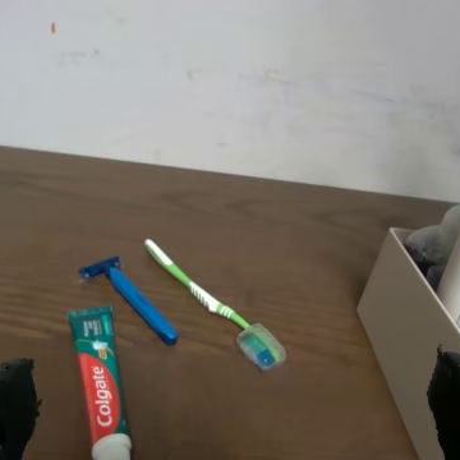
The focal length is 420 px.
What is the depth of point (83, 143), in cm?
59.7
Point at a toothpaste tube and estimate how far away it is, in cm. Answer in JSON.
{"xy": [90, 321], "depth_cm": 31.9}
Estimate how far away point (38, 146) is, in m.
0.597
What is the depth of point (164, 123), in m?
0.584
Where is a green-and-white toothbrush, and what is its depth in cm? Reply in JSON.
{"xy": [257, 343], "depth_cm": 32.0}
